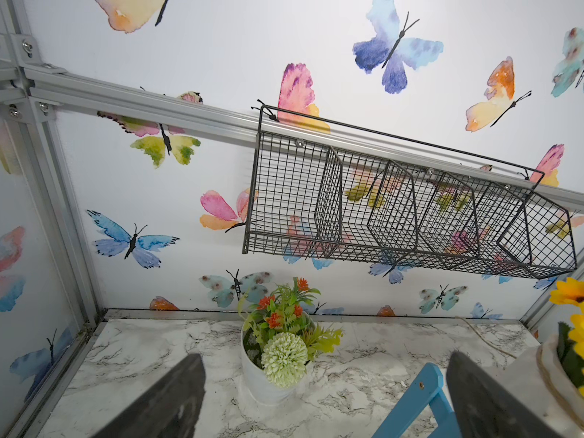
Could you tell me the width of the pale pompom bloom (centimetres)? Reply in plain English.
I'd say 6.1 cm.
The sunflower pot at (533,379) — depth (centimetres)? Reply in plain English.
It's about 18.5 cm away.
